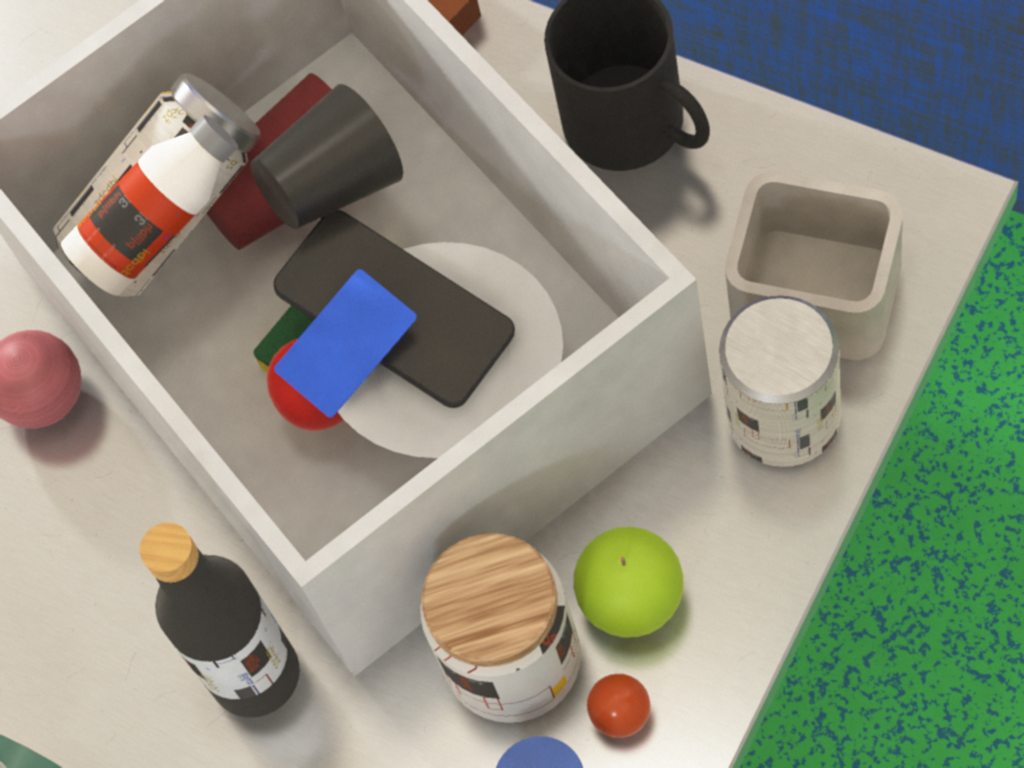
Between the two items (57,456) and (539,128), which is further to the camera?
(57,456)

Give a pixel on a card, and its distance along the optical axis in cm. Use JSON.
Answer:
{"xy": [345, 343], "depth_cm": 163.4}

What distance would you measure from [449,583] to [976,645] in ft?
2.889

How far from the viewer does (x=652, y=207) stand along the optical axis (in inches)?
69.18

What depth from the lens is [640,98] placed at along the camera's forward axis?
169.2cm

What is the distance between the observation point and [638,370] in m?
1.584

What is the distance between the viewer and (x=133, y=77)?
1.712m

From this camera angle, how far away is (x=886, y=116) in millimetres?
2410

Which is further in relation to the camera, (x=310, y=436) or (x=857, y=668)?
(x=857, y=668)

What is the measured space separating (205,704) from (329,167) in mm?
355

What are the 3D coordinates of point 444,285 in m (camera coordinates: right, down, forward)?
(-0.044, -0.064, 1.657)

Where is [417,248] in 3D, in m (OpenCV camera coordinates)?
(-0.062, -0.089, 1.676)

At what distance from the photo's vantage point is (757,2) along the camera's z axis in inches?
92.10

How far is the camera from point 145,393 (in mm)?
1556

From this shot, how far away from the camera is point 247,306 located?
176.2 cm

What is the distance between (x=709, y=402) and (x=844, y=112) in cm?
81.9

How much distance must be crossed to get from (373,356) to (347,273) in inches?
2.57

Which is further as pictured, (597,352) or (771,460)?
(771,460)
